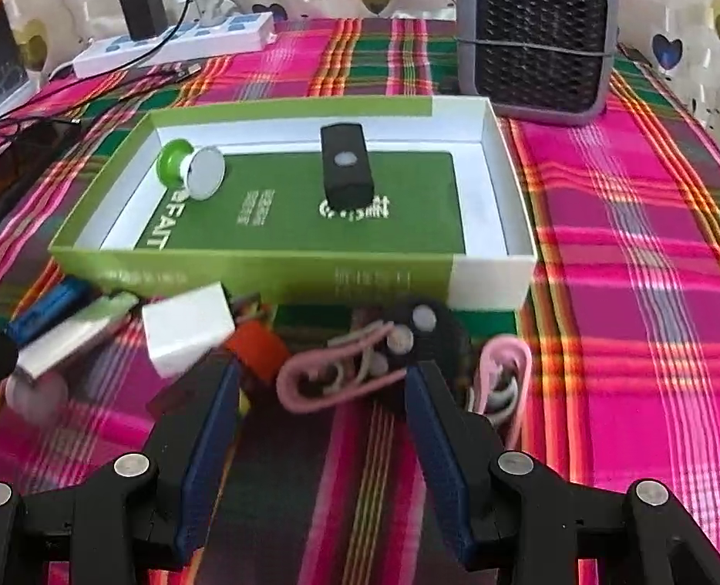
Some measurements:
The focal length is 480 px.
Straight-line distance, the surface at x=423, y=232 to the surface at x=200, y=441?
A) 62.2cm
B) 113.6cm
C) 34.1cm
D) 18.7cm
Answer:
D) 18.7cm
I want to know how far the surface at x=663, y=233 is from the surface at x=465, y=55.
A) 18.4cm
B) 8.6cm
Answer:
A) 18.4cm
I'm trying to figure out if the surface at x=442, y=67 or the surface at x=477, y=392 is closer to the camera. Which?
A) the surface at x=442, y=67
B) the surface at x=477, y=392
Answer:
B) the surface at x=477, y=392
